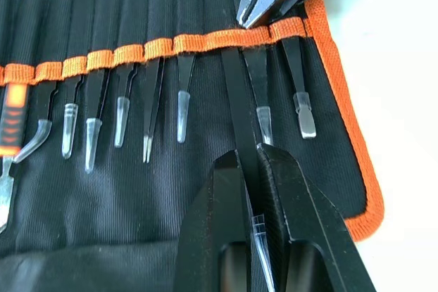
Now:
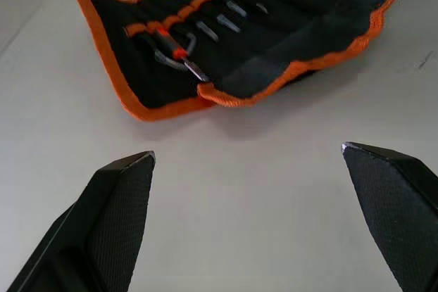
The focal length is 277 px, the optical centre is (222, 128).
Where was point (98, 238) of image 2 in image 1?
on the gripper
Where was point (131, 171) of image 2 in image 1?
on the gripper
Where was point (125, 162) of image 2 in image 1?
on the gripper
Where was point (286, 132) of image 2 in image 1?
out of view
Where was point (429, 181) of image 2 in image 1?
on the gripper
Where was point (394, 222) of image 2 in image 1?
on the gripper
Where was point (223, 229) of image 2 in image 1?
out of view
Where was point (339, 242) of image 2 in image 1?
out of view
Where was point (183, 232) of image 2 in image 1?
out of view
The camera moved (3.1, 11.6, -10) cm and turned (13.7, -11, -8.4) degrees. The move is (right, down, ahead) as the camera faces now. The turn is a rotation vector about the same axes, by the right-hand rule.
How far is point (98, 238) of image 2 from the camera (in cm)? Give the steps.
Same point in image 1: it moves with the camera, so can't triangulate
Depth ≈ 6.1 cm
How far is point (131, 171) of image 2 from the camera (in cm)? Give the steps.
Same point in image 1: it moves with the camera, so can't triangulate
Depth ≈ 7.8 cm
